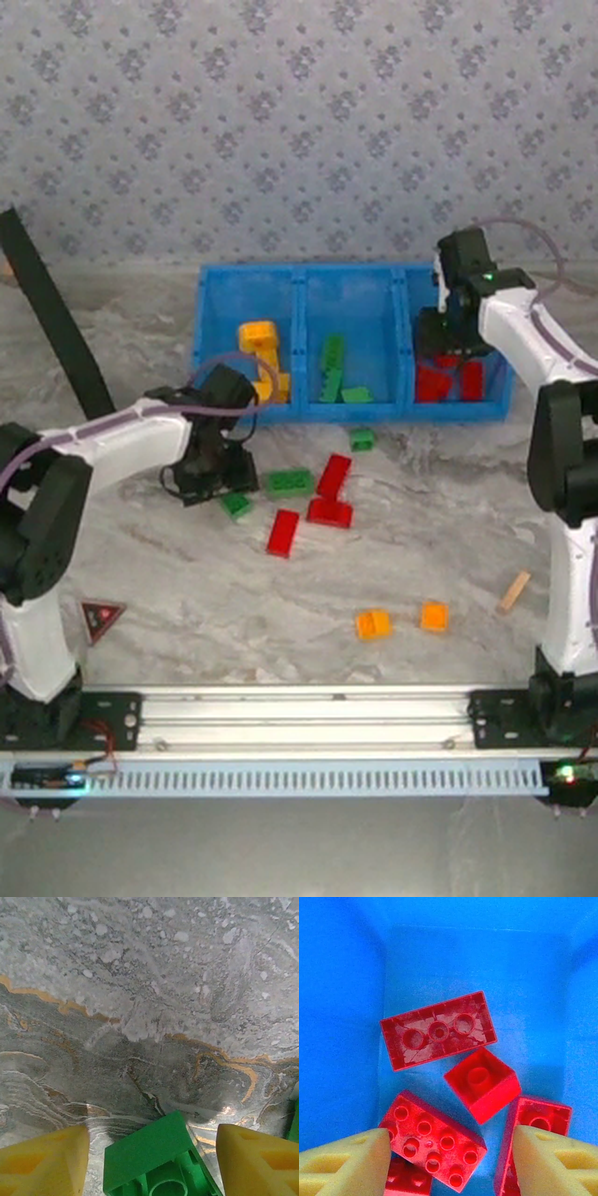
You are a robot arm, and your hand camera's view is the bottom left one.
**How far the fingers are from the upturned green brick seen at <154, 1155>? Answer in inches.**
0.6 in.

